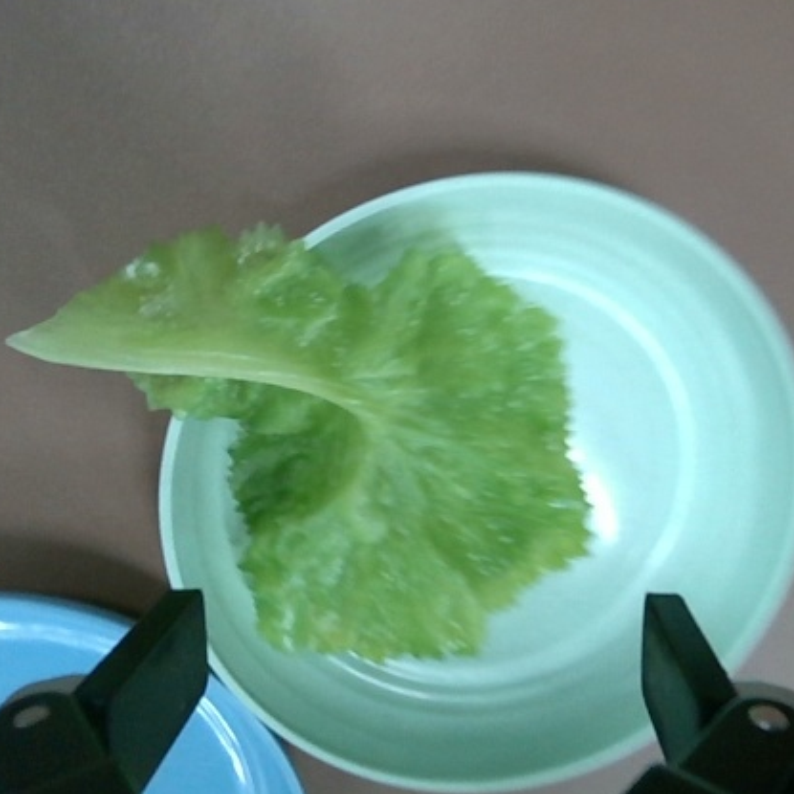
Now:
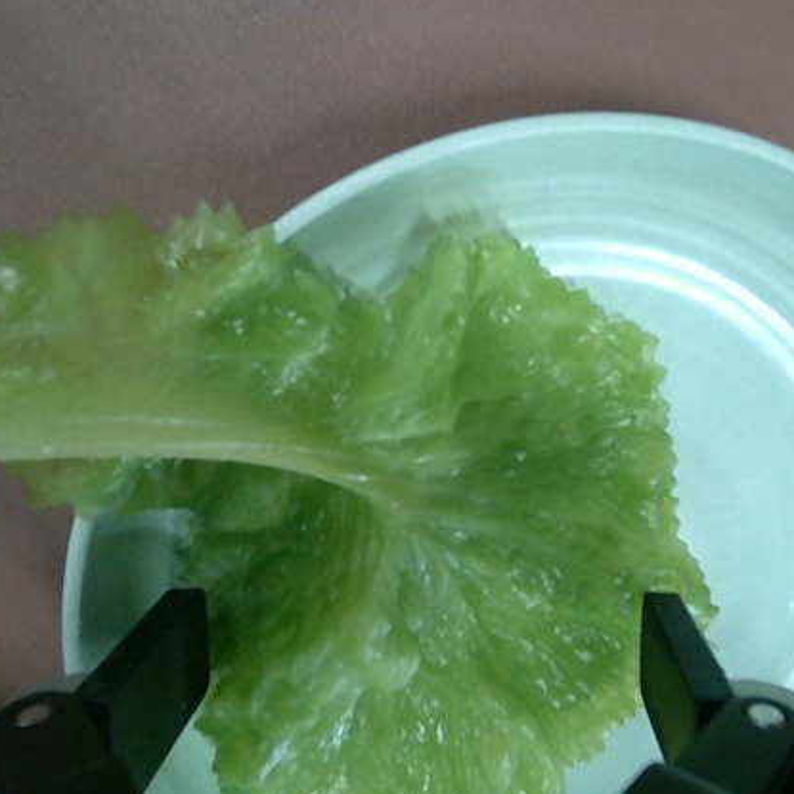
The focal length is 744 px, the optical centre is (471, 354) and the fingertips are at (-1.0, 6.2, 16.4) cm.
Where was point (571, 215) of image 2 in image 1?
[502, 234]
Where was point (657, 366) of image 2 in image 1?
[558, 339]
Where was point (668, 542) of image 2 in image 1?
[560, 461]
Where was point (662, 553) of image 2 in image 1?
[557, 469]
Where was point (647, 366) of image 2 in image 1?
[552, 339]
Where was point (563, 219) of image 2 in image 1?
[497, 236]
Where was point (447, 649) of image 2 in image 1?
[407, 523]
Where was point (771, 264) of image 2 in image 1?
[637, 275]
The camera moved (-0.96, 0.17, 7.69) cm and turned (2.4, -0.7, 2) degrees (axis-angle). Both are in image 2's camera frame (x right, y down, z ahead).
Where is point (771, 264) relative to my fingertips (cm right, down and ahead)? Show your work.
Match in image 1: (637, 275)
Lens distortion: small
Without the rotation = (637, 275) rotated by (-2.4, 0.7, -2) degrees = (644, 300)
Shift in x = 644 - 771 = -127 px
Pixels from centre = 644 - 471 = 173 px
Depth = (focal length * move right - pixels from centre * move ahead) / shift = (744 * (-0.96) - 173 * 7.69) / (-127) = (-714.24 - 1330.37) / (-127) = -2044.61 / (-127) = 16.1 cm
Right of the camera = (x - centre x) * depth / focal length = (771 - 471) * 16.1 / 744 = 6.5 cm
Down from the camera = (y - centre y) * depth / focal length = (264 - 354) * 16.1 / 744 = -1.9 cm
Offset = (right, down, depth) - fingertips = (6.5, -1.9, 16.1) - (-1.0, 6.2, 16.4) = (7.5, -8.1, -0.3) cm
Would the fingertips close on that exact spot? no
